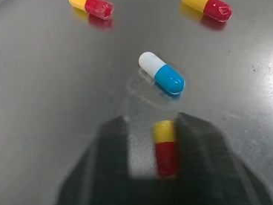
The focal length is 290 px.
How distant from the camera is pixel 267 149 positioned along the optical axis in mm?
100

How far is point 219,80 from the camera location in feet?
0.366

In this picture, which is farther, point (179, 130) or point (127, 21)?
point (127, 21)

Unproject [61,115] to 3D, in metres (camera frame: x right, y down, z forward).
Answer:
(-0.027, 0.005, 0.107)

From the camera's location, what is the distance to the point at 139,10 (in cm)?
12.6

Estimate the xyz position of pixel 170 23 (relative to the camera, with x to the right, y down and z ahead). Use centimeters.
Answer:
(1.4, -3.3, 12.4)

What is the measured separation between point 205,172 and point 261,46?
69mm

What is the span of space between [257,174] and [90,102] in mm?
63

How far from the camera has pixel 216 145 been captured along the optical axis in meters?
0.082

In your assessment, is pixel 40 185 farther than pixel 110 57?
No

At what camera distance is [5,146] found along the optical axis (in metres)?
0.102

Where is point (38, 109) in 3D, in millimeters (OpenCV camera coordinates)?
(-37, 3, 108)

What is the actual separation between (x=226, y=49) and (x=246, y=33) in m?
0.013

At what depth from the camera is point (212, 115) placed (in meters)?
0.106

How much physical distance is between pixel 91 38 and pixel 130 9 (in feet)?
0.073

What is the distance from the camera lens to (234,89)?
0.110m

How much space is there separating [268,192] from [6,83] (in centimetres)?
9.7

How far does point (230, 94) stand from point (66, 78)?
63 mm

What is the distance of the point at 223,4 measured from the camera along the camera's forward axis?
0.399 ft

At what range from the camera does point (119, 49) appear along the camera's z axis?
11.8cm
